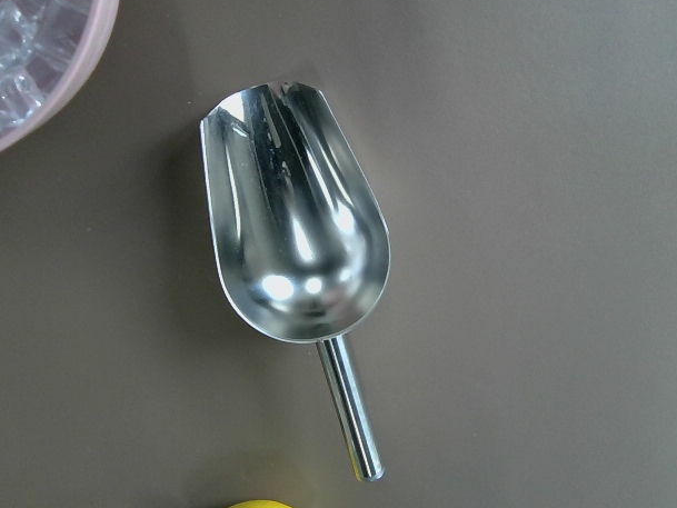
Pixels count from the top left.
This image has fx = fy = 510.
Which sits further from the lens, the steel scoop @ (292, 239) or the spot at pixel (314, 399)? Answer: the spot at pixel (314, 399)
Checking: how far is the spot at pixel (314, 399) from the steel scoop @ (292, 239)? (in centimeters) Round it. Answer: 12 cm
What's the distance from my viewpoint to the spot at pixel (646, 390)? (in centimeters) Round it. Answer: 37 cm
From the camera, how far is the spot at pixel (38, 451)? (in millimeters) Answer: 355 mm
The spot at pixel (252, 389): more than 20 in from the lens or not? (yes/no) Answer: no
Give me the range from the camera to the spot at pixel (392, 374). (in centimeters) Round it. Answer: 36 cm
